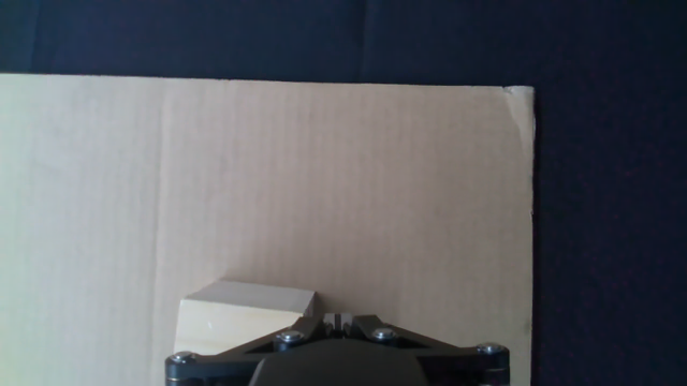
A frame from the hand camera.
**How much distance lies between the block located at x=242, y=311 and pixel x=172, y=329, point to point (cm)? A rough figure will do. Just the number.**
9

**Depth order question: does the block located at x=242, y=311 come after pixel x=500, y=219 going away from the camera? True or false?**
false

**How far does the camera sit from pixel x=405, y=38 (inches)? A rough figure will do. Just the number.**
12

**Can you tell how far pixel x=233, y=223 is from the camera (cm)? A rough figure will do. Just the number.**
30

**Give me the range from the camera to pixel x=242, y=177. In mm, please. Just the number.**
301

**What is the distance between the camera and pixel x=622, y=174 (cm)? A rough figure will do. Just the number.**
30

